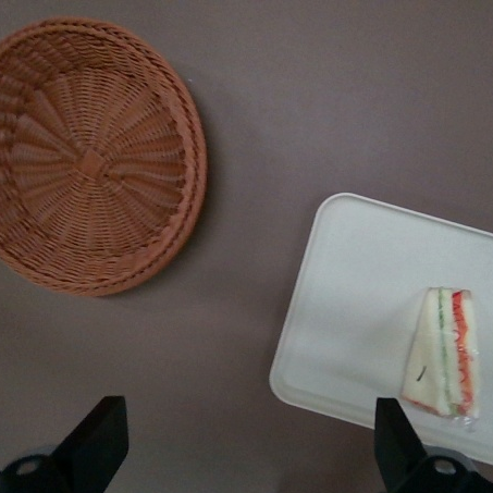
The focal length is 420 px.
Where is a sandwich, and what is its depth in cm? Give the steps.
Pixel: (445, 353)
Edges: (439, 288), (439, 416)
Size in the image = 416 - 288 = 128 px
Real size ≈ 14.0 cm
Distance from the camera = focal length · real size / size in the image = 420 · 14.0 / 128 = 45.9 cm
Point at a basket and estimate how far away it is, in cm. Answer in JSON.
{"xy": [77, 152], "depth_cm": 49.2}
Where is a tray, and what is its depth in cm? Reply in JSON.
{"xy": [370, 295], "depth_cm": 49.7}
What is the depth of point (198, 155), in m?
0.437
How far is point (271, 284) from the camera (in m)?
0.509
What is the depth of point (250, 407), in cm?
53.7
